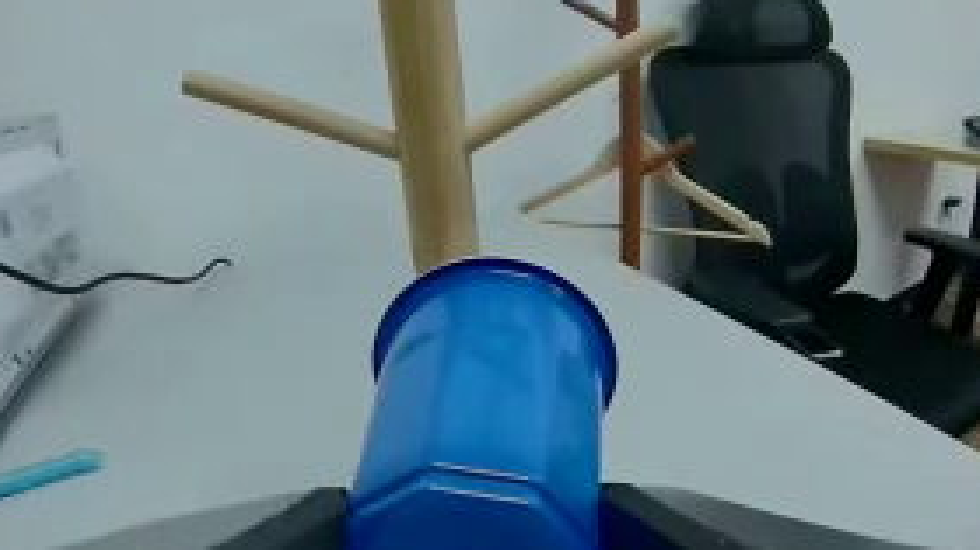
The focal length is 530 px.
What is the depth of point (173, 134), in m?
0.774
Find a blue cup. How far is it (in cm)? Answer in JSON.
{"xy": [491, 359], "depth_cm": 10.5}
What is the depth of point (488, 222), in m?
0.815
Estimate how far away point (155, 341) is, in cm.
51.0
